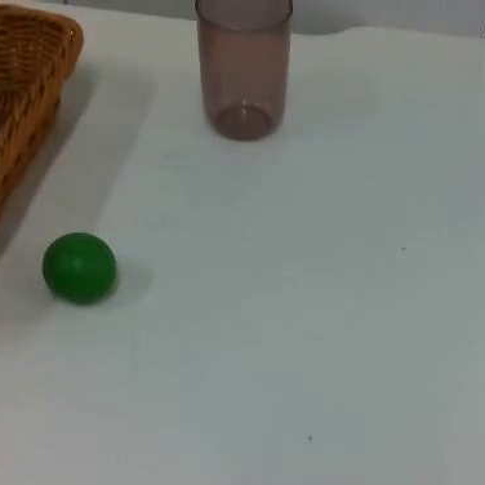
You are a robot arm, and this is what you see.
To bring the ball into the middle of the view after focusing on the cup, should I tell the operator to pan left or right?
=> Left.
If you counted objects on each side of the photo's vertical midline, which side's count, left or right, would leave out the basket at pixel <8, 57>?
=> Right.
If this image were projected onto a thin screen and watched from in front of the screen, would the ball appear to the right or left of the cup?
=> Left.
